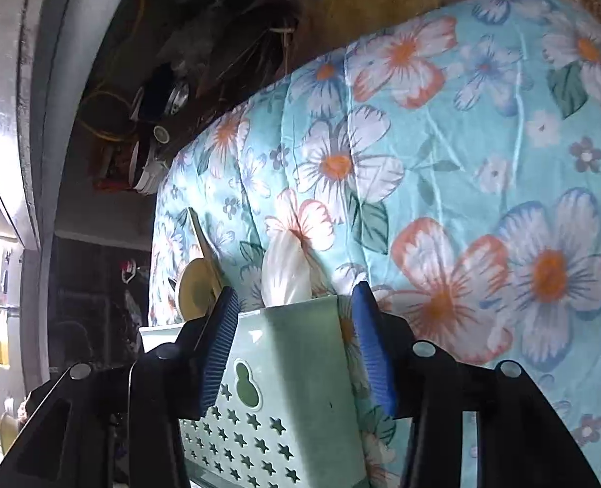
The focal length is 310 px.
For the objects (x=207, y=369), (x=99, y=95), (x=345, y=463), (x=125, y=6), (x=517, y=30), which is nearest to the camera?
(x=207, y=369)

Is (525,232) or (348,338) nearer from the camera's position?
(525,232)

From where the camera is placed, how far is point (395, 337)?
0.278 feet

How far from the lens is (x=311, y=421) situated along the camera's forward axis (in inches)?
5.12

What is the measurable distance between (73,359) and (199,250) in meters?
1.302

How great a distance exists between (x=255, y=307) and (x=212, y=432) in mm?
102

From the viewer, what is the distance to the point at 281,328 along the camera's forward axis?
132 mm

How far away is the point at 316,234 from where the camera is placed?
0.178 metres

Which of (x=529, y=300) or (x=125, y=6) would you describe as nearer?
(x=529, y=300)

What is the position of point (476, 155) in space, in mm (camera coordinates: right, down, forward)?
(80, -38, 117)

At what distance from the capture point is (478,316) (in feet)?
0.379

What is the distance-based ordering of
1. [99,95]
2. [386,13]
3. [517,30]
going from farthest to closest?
[99,95], [386,13], [517,30]

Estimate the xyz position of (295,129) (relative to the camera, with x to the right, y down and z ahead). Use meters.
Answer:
(-0.003, -0.072, 0.185)

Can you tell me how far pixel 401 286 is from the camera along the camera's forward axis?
0.141m

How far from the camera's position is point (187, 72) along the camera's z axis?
0.561 metres

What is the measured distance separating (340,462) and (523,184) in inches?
6.52

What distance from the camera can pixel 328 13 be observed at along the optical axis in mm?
288

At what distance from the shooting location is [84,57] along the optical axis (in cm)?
16.1

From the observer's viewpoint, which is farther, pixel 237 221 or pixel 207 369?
pixel 237 221

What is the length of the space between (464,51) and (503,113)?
0.140 feet

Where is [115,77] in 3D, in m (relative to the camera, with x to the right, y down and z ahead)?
(-0.629, -0.550, 0.785)

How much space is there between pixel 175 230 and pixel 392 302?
0.258m

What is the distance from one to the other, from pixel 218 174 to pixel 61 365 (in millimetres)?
1279
